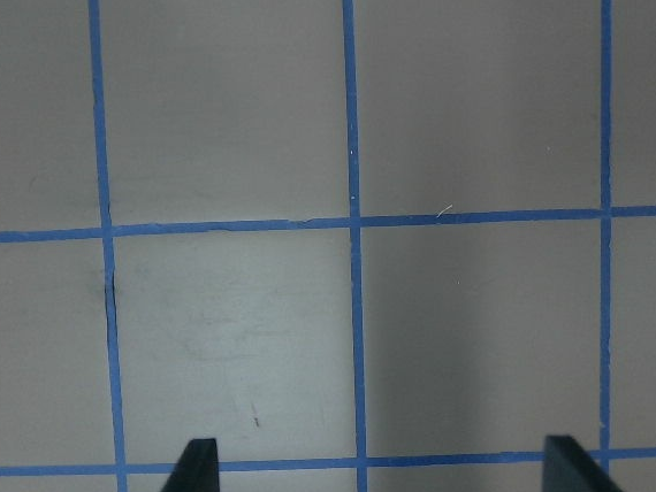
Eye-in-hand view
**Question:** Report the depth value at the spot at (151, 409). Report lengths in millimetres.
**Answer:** 529mm

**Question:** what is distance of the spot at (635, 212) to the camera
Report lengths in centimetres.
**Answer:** 50.6cm

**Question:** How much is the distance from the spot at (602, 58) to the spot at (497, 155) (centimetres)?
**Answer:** 13.4cm

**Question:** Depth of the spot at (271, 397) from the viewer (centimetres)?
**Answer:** 52.5cm

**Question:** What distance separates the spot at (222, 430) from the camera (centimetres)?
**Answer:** 52.8cm

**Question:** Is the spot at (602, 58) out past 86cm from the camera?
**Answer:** No

